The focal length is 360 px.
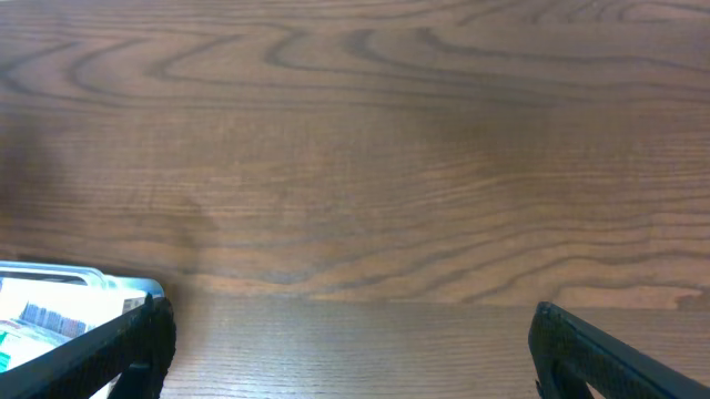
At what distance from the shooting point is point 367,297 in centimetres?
33.1

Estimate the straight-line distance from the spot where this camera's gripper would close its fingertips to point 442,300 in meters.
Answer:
0.250

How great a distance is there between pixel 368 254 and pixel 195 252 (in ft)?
0.561

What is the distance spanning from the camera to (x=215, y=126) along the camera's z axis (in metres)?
0.384

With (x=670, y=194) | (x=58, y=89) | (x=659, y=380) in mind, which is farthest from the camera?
(x=58, y=89)

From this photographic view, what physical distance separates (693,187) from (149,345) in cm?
43.9

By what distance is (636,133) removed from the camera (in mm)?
344

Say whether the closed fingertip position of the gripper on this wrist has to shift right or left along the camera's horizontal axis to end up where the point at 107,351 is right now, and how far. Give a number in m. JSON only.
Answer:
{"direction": "left", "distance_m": 0.048}

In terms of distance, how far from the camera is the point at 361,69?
38.5cm

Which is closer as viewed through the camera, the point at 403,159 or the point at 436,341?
the point at 436,341

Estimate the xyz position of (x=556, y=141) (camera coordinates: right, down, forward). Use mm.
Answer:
(199, -55, 349)

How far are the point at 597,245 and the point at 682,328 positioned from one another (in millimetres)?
91

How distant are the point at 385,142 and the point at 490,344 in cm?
21.0

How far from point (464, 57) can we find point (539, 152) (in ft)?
0.412

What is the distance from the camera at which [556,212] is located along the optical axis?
33.3 cm

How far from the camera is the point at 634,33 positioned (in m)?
0.366

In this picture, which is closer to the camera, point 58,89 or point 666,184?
point 666,184

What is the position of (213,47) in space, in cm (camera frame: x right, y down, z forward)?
(-15.7, -17.1, 40.6)

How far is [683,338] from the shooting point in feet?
0.987

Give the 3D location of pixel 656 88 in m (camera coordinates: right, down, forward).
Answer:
(0.301, -0.109, 0.352)

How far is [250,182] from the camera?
366 mm

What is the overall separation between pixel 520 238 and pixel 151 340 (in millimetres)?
319

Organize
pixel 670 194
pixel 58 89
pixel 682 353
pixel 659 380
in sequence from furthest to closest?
pixel 58 89, pixel 670 194, pixel 682 353, pixel 659 380

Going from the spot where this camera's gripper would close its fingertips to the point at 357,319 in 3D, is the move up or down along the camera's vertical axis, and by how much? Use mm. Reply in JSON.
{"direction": "down", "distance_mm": 76}

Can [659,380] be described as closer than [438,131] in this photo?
Yes

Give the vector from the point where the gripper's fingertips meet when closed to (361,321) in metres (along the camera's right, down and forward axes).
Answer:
(0.009, 0.078, 0.232)

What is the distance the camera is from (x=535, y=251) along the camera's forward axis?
32.7 cm
